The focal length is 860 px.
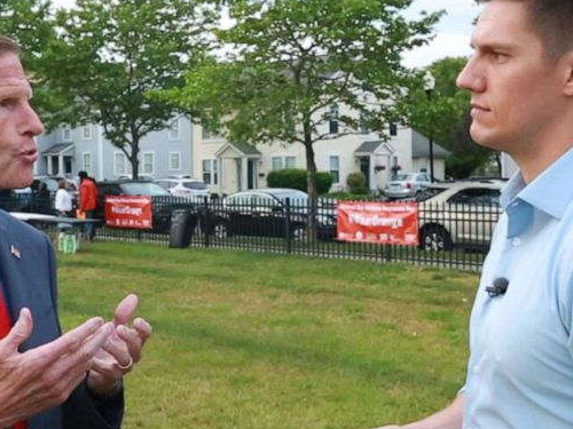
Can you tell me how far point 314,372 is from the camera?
26.0 feet

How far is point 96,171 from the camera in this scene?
68.4m

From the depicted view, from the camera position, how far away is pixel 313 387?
24.2 ft

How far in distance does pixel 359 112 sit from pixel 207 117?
4481 millimetres

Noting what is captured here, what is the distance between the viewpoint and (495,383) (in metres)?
1.68

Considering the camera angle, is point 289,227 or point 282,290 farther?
point 289,227

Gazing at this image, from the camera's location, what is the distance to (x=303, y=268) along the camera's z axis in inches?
638

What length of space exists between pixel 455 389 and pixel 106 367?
17.7 feet

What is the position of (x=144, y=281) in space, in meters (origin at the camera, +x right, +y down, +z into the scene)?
(-2.33, 1.11, 14.08)

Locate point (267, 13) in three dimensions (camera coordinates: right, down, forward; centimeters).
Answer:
(-49, -521, 2218)

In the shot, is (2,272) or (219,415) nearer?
(2,272)

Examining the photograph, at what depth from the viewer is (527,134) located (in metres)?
1.78

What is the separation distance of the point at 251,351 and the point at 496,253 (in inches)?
277

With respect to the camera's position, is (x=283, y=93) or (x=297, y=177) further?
(x=297, y=177)

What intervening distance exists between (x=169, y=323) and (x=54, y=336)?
8.07 meters

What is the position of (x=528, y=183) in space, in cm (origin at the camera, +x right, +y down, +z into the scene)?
(51, -7, 183)

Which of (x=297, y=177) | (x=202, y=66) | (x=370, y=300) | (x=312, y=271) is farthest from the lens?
(x=297, y=177)

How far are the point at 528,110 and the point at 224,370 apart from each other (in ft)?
21.4

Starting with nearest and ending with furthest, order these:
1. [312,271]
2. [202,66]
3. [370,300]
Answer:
[370,300] → [312,271] → [202,66]

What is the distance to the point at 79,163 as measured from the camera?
70.5 meters

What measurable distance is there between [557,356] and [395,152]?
2498 inches

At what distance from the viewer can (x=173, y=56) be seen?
38.4 m

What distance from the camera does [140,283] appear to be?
14.0m
